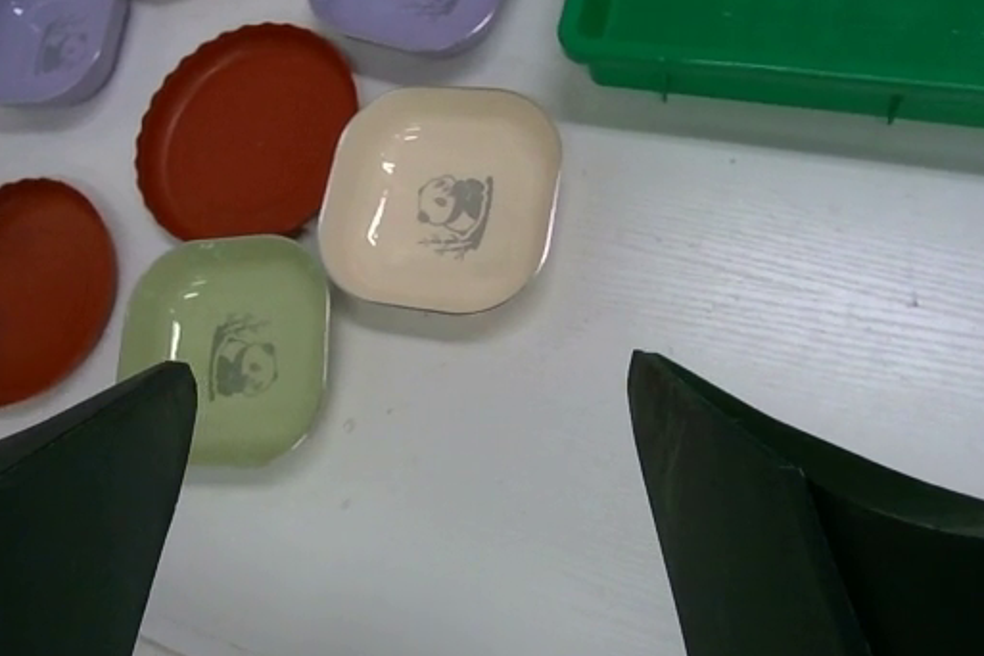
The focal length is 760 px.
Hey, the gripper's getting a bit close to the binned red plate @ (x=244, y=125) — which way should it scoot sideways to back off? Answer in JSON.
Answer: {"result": "right"}
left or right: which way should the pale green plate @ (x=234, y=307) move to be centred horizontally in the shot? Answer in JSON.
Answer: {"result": "right"}
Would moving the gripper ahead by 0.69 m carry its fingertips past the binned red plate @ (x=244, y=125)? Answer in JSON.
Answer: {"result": true}
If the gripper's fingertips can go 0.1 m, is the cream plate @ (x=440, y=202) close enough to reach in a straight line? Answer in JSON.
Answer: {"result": false}
